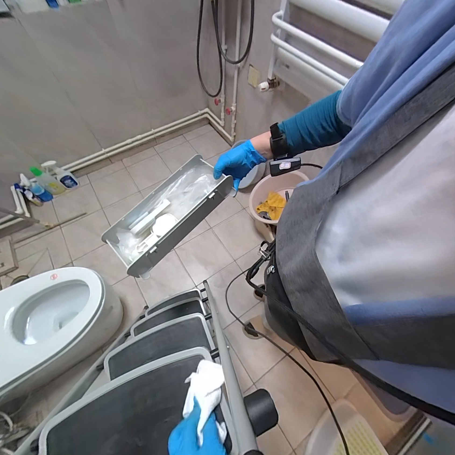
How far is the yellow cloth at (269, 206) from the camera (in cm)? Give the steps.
Endpoints: (277, 192), (265, 218)
Real size: about 17.3 cm
Size in the image = sqrt((277 - 265)^2 + (218 - 192)^2) = 29 px
Focal length: about 200 px
Distance = focal length * real size / size in the image = 200 * 17.3 / 29 = 119.3 cm
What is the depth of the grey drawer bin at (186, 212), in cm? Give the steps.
Endpoints: (120, 260), (213, 167)
Real size: about 31.6 cm
Size in the image = sqrt((213 - 120)^2 + (260 - 167)^2) = 132 px
Distance = focal length * real size / size in the image = 200 * 31.6 / 132 = 47.9 cm
